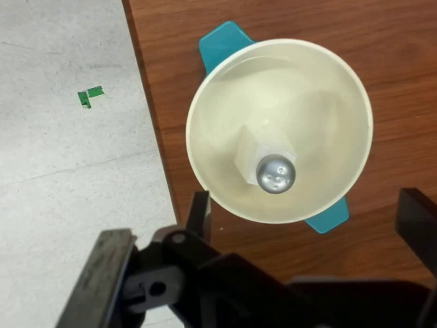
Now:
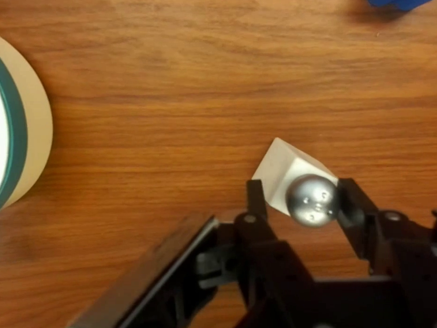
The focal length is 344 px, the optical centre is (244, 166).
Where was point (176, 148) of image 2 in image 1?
[422, 116]
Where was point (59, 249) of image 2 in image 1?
hidden
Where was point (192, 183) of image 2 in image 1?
[434, 140]
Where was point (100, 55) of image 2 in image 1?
[369, 54]
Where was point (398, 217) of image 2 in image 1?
on the gripper
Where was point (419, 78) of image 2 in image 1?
out of view
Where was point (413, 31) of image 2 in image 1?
out of view
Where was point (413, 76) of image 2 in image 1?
out of view
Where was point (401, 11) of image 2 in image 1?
out of view
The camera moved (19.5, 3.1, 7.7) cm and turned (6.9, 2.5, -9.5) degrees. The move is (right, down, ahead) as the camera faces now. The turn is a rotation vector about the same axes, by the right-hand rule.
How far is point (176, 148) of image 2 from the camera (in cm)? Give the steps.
Match in image 1: (422, 116)
Lens distortion: small
Without the rotation = (422, 116) rotated by (-6.9, -2.5, 9.5) degrees = (405, 186)
Shift in x = 405 - 176 = 229 px
Pixels from centre = 405 - 244 = 161 px
Depth = (focal length × move right - pixels from centre × move ahead) / shift = (344 × 19.5 - 161 × 7.7) / 229 = (6708 - 1239.7) / 229 = 5468.3 / 229 = 23.9 cm
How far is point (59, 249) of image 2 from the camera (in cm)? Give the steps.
Match in image 1: hidden, so can't triangulate
Depth by eye ≈ 24.5 cm
